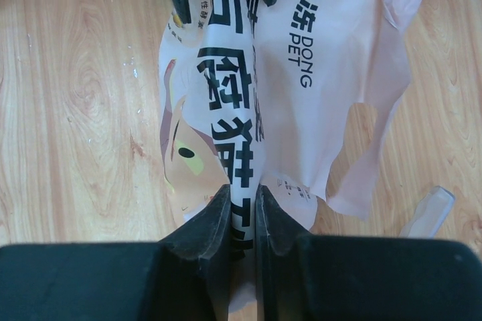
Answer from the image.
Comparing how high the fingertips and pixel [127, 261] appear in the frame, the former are higher.
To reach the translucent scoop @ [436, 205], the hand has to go right.
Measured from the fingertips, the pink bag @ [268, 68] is 7 cm away.
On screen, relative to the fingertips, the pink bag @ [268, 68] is higher.
